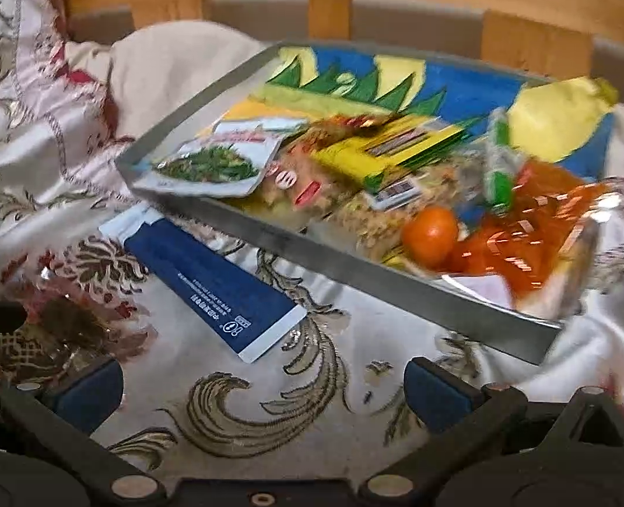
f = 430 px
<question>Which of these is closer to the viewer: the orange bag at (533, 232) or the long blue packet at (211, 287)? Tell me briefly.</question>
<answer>The orange bag is nearer.</answer>
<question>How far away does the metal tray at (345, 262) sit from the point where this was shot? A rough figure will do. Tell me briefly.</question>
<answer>It's 23cm away.</answer>
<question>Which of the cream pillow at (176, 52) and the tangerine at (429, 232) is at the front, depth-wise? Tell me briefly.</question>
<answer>The tangerine is closer.</answer>
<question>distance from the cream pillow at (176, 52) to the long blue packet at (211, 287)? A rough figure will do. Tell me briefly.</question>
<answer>Looks like 34cm.</answer>
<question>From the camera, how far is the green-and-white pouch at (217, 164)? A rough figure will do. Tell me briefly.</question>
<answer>The camera is 30cm from the green-and-white pouch at (217, 164).</answer>
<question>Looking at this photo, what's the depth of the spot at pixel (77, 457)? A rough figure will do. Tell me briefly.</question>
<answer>About 6cm from the camera.</answer>
